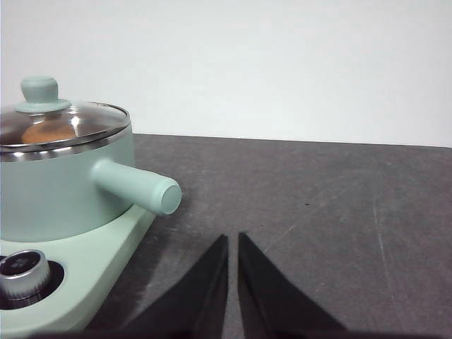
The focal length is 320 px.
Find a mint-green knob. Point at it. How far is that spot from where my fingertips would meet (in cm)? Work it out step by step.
Where the fingertips would meet: pixel (234, 244), depth ~ 12.3 cm
Mint-green knob: pixel (39, 90), depth ~ 29.5 cm
Ahead = object depth - fingertip depth = 29.5 - 12.3 = 17.2 cm
Right of the fingertips ~ -17.8 cm
Down from the fingertips ~ -10.2 cm
Straight-line distance = sqrt(ahead**2 + right**2 + down**2) = sqrt(17.2**2 + (-17.8)**2 + (-10.2)**2) = 26.8 cm
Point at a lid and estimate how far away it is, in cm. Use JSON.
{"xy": [44, 123], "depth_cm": 28.1}
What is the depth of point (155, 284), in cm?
31.5
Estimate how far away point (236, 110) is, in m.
0.714
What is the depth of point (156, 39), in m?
0.669
